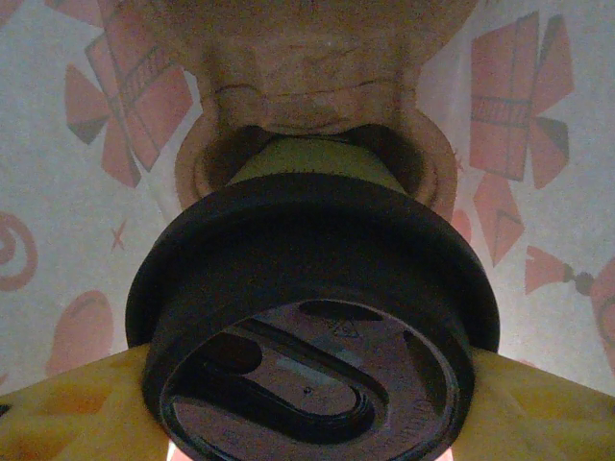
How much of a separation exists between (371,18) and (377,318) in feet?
0.323

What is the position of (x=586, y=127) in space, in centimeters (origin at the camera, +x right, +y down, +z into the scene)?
(10.7, -4.0, 14.3)

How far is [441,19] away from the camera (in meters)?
0.124

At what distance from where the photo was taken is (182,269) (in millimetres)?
79

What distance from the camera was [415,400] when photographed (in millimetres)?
78

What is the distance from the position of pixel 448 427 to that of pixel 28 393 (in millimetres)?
84

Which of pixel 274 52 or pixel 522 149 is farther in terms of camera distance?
pixel 522 149

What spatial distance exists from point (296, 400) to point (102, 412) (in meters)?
0.039

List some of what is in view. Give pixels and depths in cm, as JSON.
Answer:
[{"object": "brown moulded carrier", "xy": [307, 78], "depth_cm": 12.8}, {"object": "green cup", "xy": [307, 158], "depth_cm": 11.1}]

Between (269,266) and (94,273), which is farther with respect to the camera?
(94,273)

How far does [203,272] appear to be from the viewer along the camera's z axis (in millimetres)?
73

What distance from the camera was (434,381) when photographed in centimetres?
7.5

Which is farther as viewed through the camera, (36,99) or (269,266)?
(36,99)

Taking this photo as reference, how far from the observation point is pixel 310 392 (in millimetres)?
82

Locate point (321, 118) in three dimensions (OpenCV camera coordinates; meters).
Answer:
(0.006, -0.040, 0.135)

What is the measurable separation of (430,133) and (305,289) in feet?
0.347

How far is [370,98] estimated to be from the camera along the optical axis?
13.4cm

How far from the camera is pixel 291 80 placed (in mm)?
128
